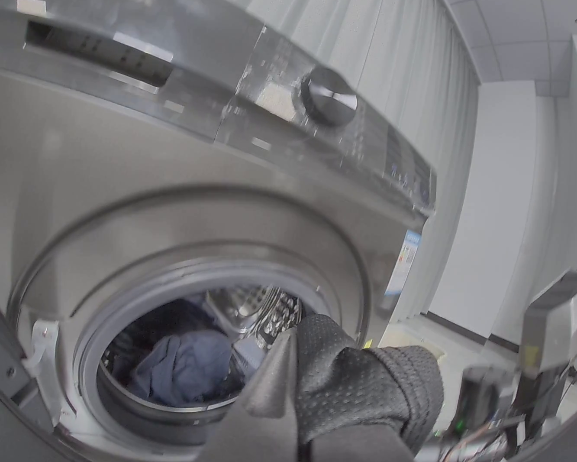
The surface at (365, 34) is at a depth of 84.9 cm.
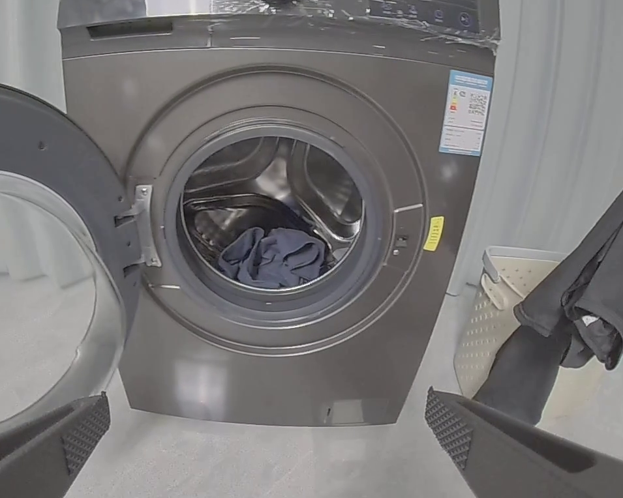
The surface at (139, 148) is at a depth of 41.4 cm.
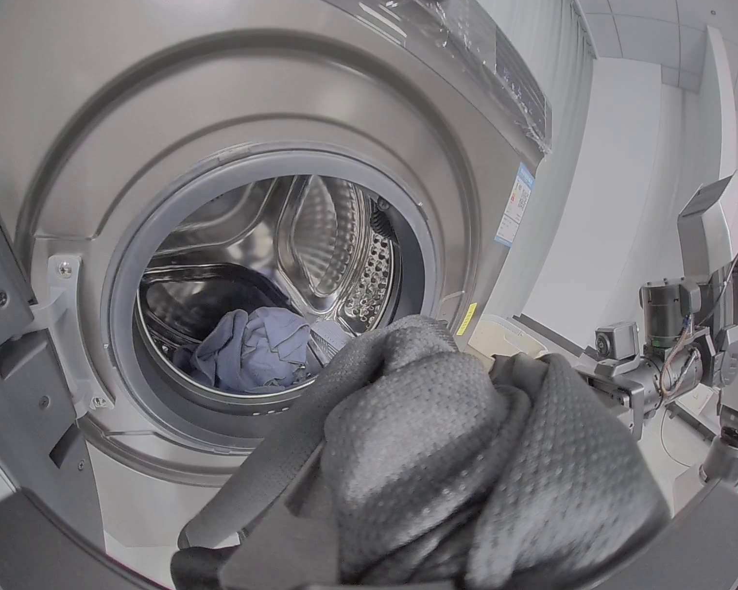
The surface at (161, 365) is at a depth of 20.7 cm.
